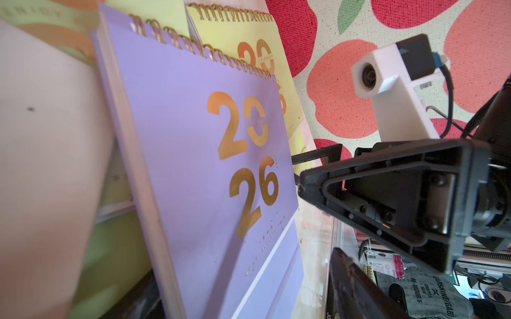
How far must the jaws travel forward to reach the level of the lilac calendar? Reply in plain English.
The fingertips would draw level with the lilac calendar after a forward move of 2.7 centimeters.
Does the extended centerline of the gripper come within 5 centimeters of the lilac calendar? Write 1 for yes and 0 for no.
0
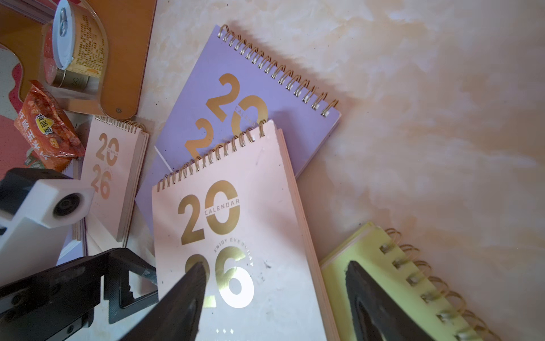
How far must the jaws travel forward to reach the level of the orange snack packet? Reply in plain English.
The fingertips would draw level with the orange snack packet after a forward move of 24.4 centimeters.
